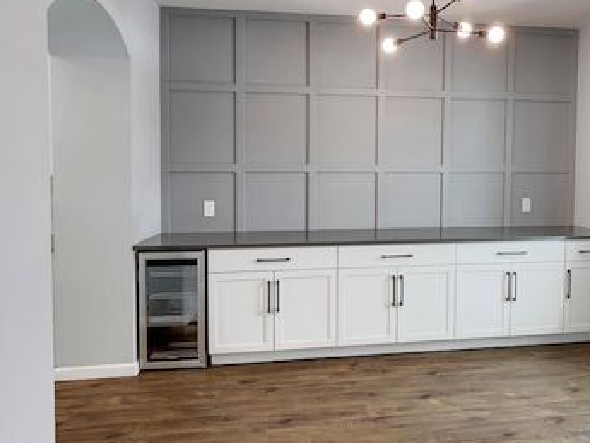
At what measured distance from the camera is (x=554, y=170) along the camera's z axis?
179 inches

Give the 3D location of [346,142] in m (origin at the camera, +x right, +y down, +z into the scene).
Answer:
(0.45, -0.65, 4.49)

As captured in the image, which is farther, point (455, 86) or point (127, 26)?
point (455, 86)

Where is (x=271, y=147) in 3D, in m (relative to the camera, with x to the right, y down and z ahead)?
(-0.17, -0.59, 4.48)

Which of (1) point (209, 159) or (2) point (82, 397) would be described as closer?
(2) point (82, 397)

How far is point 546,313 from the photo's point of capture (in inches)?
156

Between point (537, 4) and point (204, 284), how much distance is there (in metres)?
3.17

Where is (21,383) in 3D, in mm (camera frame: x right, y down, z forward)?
(-1063, 648, 2345)

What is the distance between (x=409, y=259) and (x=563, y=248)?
1.23m

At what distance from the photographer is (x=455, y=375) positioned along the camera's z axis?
3545mm

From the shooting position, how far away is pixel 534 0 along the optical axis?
3.74 meters

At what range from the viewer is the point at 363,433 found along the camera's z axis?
2.81 m

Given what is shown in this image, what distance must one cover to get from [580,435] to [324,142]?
9.35 feet

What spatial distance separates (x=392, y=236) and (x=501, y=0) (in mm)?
1900

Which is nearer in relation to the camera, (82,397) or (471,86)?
(82,397)

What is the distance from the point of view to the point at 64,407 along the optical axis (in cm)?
336

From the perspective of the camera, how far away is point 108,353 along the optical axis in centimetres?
384

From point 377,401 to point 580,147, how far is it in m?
2.92

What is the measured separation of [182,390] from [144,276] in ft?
2.67

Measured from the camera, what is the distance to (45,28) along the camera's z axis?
254 cm

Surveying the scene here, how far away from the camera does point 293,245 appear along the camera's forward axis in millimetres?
3845
